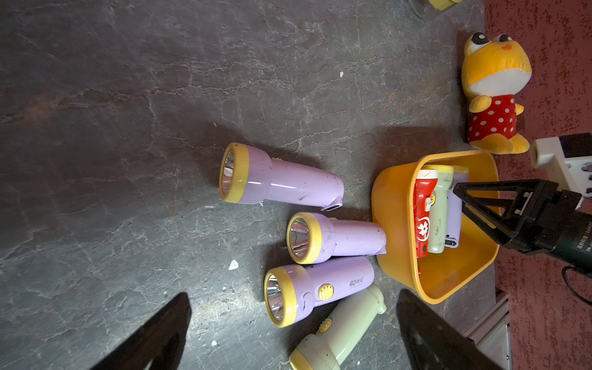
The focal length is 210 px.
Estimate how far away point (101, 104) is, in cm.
14.9
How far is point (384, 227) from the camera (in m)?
0.253
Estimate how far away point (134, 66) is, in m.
0.158
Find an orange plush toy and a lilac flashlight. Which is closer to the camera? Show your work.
Orange plush toy: at (496, 64), depth ≈ 35.0 cm
Lilac flashlight: at (257, 178), depth ≈ 15.9 cm
Depths: 15.9 < 35.0
Closer to the camera: lilac flashlight
